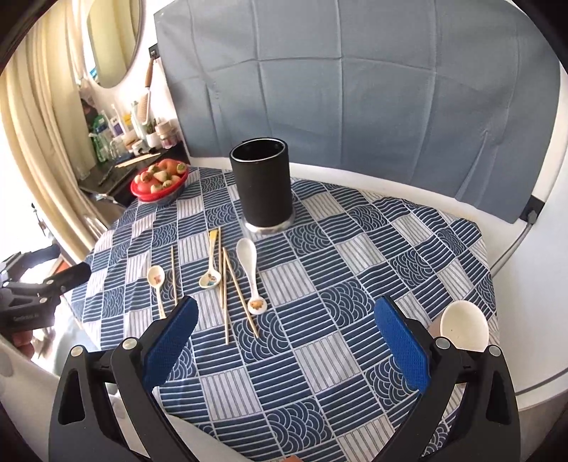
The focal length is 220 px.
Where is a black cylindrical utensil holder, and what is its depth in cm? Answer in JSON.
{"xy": [259, 161], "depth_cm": 33.2}
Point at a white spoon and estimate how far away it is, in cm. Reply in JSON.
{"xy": [257, 305], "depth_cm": 32.9}
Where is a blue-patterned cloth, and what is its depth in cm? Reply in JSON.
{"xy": [318, 388], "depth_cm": 23.8}
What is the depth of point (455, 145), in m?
0.359
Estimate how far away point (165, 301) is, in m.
0.346
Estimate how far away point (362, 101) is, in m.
0.400
